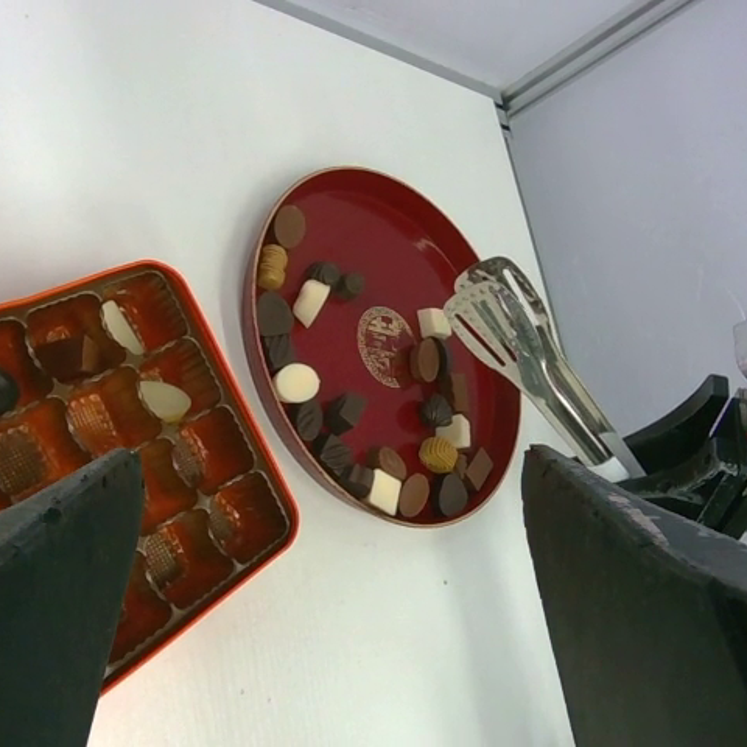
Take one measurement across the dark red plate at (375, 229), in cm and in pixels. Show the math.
True size ≈ 29.4 cm
Edges: (320, 171), (430, 525)
Size in pixels = √((430 − 320)² + (525 − 171)²) = 371 px
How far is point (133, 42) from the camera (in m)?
0.476
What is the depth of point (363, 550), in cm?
49.3
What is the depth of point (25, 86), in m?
0.412
